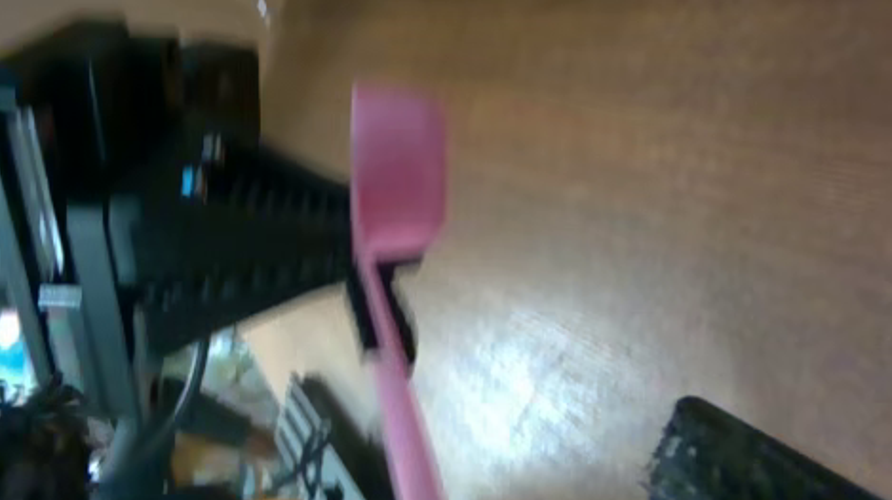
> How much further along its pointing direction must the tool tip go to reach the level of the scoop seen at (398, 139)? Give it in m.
0.07 meters
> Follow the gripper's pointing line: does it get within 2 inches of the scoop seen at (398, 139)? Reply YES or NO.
YES
